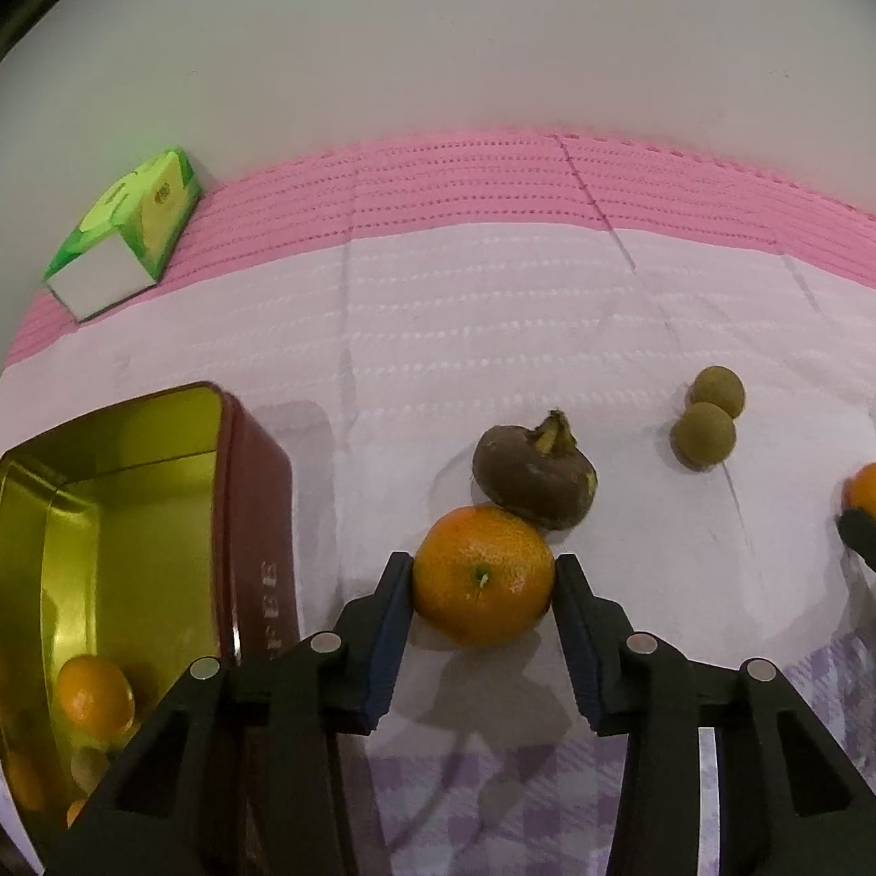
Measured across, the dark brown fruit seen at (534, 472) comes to 3.0 cm.
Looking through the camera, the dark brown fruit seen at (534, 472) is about 11.4 cm away.
